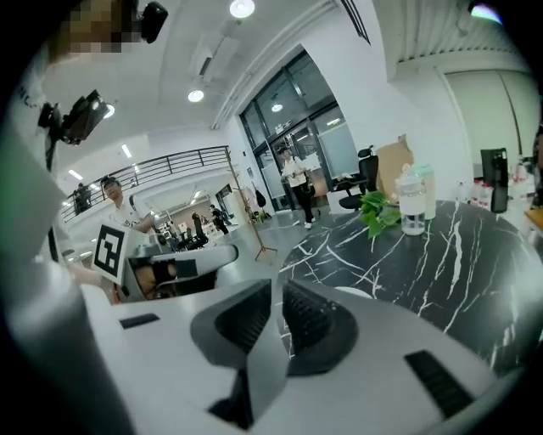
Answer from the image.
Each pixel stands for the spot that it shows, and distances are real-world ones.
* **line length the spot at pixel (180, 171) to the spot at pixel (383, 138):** 5.69 m
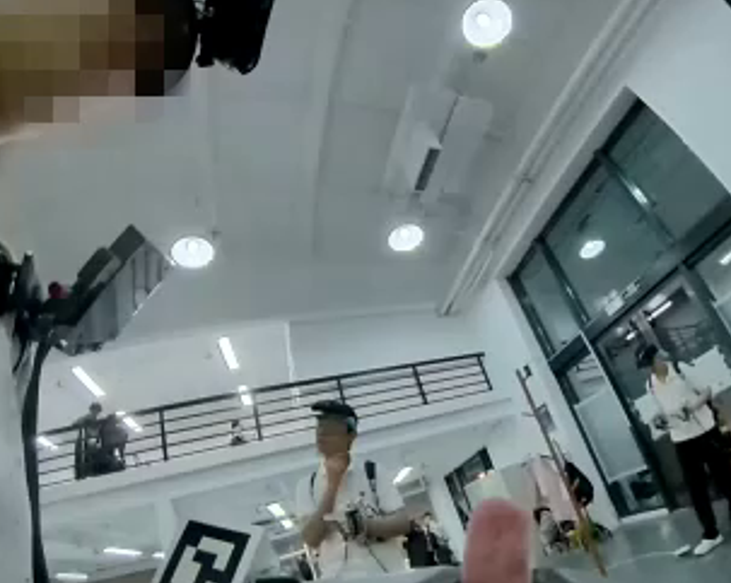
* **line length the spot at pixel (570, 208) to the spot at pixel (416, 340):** 3.08 m
